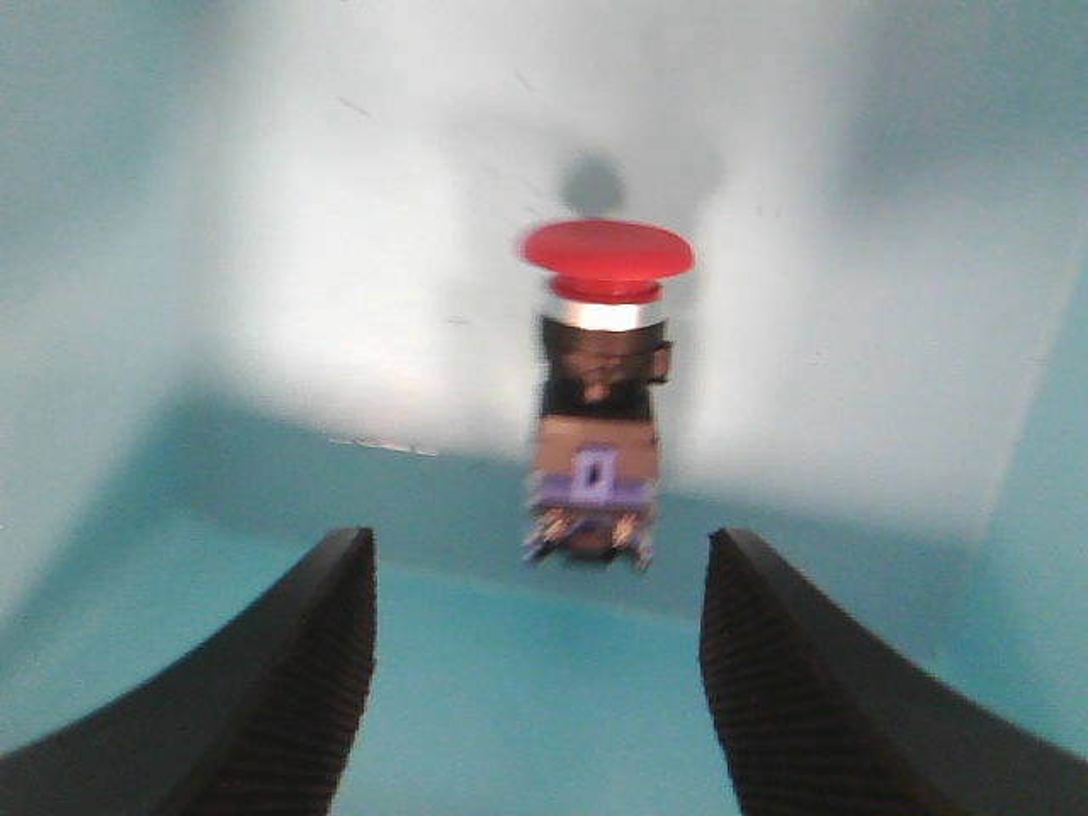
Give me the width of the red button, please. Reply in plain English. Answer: About 18 mm.
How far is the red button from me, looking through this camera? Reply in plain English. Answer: About 173 mm.
